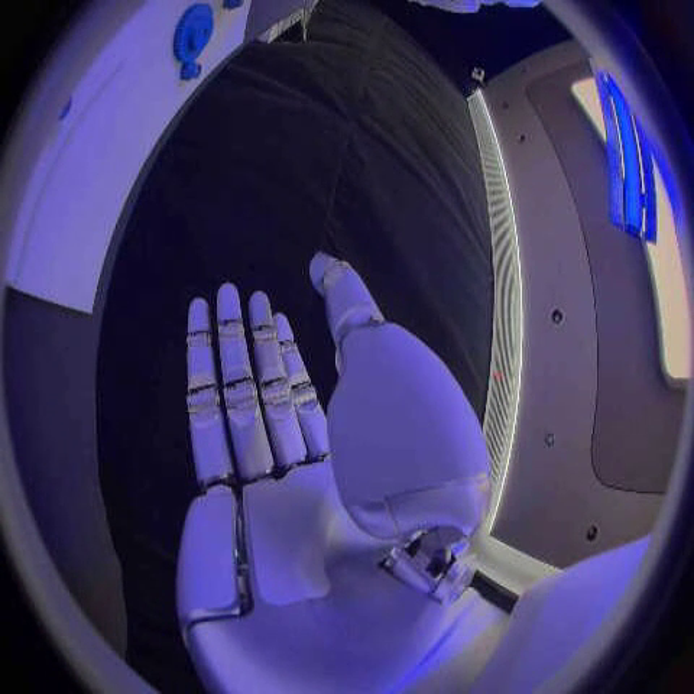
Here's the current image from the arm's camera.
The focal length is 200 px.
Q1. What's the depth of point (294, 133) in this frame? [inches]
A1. Roughly 19.9 in.

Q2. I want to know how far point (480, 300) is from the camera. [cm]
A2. Roughly 103.2 cm.

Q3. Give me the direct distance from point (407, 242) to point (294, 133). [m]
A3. Roughly 0.545 m.

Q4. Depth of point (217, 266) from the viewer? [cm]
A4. Roughly 43.7 cm.

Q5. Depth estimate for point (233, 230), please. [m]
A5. Roughly 0.453 m.

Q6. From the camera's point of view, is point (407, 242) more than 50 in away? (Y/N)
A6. N.

